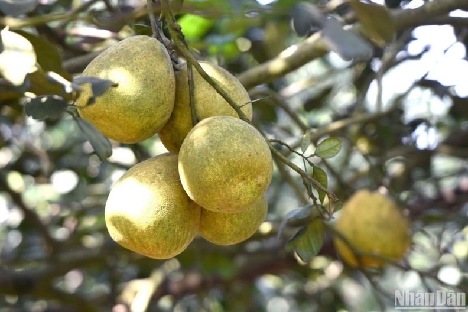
Q1. how wide the fruit stem at <191, 93> is (millimeters)? Format: JSON
A1. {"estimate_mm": 8}

Q2. Would you say the yellow-green pomelo at <130, 91> is wider than 70 millimetres? Format: JSON
A2. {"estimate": true}

Q3. Give your best guess for how wide the cluster of pomelo at <195, 158> is. Use millimeters. Format: JSON
A3. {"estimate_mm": 227}

Q4. Report the depth value at the fruit stem at <191, 93>. Use millimeters. Format: JSON
A4. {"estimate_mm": 1206}

Q5. What distance separates the cluster of pomelo at <195, 158> from the camera (millimeters)? Format: JSON
A5. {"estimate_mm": 1108}

Q6. How far from the camera would you say the yellow-green pomelo at <130, 91> is (millimeters)? Format: JSON
A6. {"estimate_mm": 1158}

